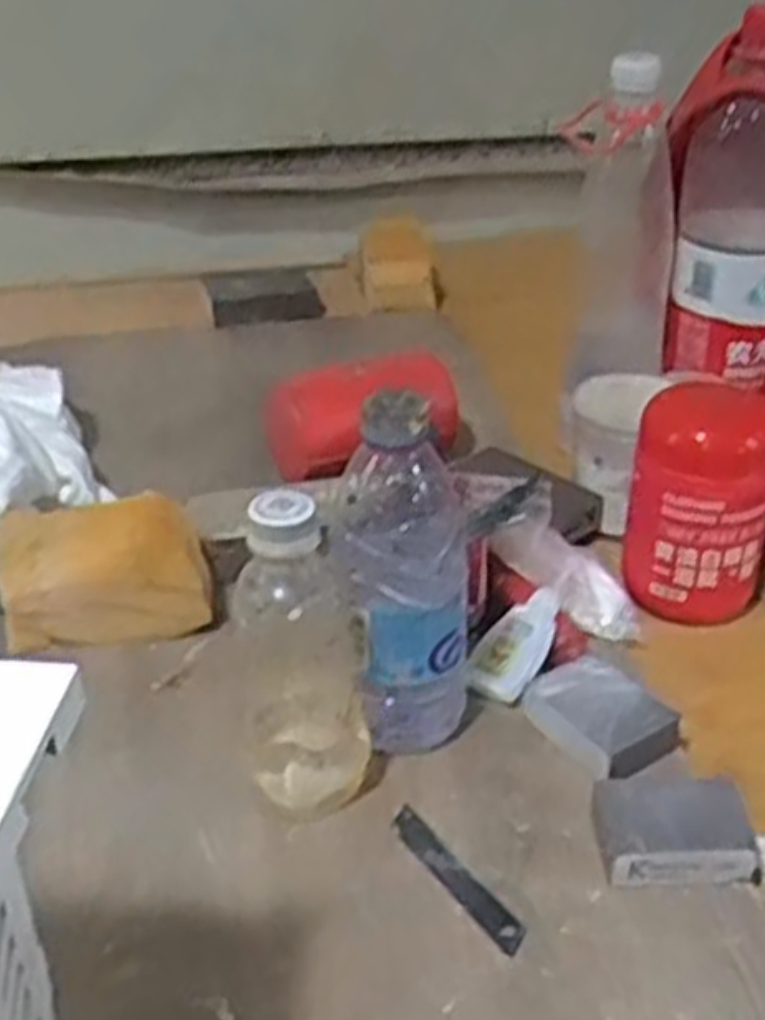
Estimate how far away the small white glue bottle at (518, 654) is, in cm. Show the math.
Endpoints: (556, 592), (480, 694)
Actual size ≈ 7.1 cm
Size in the image = √((556 − 480)² + (694 − 592)²) = 127 px
Focal length ≈ 1210 px
Depth = focal length × actual size / size in the image = 1210 × 7.1 / 127 = 67.6 cm
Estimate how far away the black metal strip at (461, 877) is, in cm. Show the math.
Endpoints: (397, 814), (520, 946)
Actual size ≈ 8.5 cm
Size in the image = √((520 − 397)² + (946 − 814)²) = 180 px
Depth = focal length × actual size / size in the image = 1210 × 8.5 / 180 = 57.1 cm
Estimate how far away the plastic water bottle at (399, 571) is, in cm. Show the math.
Endpoints: (389, 389), (410, 754)
Actual size ≈ 18.1 cm
Size in the image = √((410 − 389)² + (754 − 389)²) = 366 px
Depth = focal length × actual size / size in the image = 1210 × 18.1 / 366 = 59.8 cm
